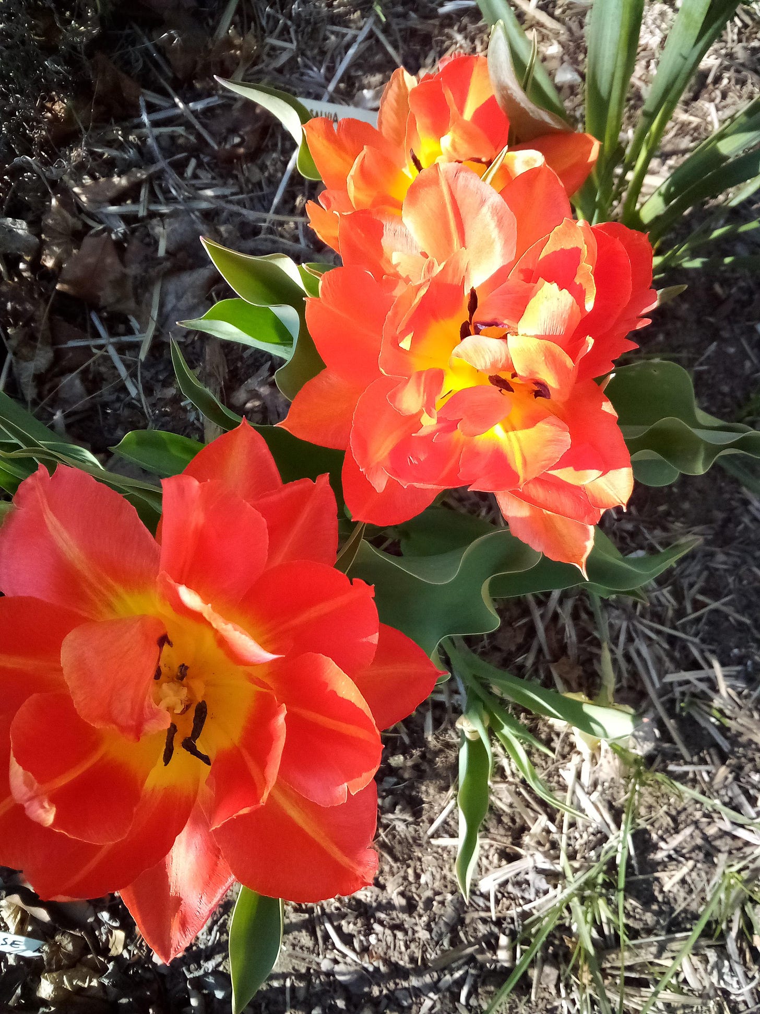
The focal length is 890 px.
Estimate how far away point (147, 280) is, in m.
0.470
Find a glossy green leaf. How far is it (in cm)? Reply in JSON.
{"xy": [471, 791], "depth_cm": 36.3}
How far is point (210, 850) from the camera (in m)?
0.260
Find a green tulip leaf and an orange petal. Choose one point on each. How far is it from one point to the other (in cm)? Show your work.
Green tulip leaf: at (285, 117), depth: about 34.3 cm
Orange petal: at (304, 845), depth: about 25.7 cm
Offset across the image: about 24.7 cm
Depth offset = 34.3 - 25.7 = 8.6 cm
Total distance = sqrt(offset across the image^2 + depth offset^2) = sqrt(24.7^2 + 8.6^2) = 26.2 cm
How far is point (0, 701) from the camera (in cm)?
24.4
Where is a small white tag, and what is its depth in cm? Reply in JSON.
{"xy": [339, 111], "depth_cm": 40.6}
